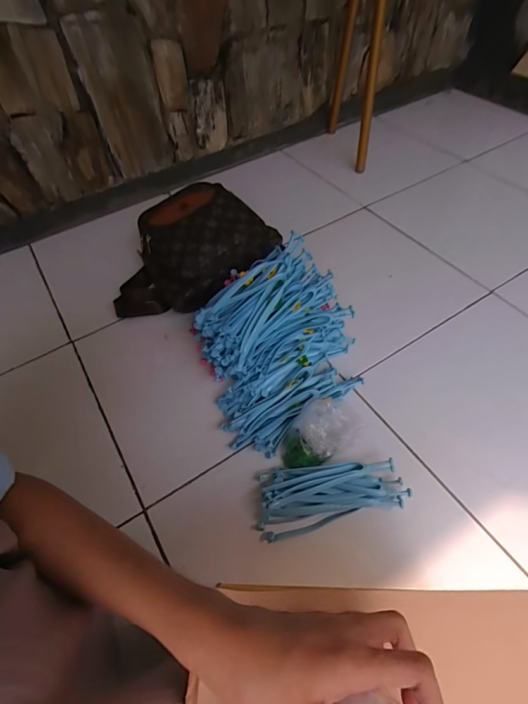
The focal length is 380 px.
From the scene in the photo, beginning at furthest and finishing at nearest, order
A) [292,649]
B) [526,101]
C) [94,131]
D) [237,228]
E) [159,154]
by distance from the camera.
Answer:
[526,101]
[159,154]
[94,131]
[237,228]
[292,649]

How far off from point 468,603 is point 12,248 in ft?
3.534

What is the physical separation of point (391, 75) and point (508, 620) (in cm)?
140.4

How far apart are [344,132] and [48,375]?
1072mm

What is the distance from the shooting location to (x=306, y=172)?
107.6cm

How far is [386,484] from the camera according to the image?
0.557m

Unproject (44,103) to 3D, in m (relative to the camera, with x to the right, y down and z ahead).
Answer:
(-0.454, -0.513, 0.780)

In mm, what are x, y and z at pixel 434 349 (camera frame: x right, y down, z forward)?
(320, -4, 708)

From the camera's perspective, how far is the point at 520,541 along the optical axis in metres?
0.524

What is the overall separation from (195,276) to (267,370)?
0.769ft

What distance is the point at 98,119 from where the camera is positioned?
85.1cm

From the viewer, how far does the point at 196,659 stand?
0.208 meters

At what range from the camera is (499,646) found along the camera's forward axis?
0.271 m

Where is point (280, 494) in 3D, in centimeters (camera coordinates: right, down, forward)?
(2.4, 20.5, 54.3)

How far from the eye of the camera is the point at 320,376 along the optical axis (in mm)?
650

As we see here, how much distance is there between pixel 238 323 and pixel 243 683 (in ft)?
1.492

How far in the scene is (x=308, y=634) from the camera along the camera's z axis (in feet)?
0.725

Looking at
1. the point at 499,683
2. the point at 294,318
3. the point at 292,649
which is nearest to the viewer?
the point at 292,649

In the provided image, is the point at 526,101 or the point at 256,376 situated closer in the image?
the point at 256,376

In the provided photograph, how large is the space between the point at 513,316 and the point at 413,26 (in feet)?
3.185

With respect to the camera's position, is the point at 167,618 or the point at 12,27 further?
the point at 12,27

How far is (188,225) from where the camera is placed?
74.0 cm

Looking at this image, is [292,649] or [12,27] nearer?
[292,649]
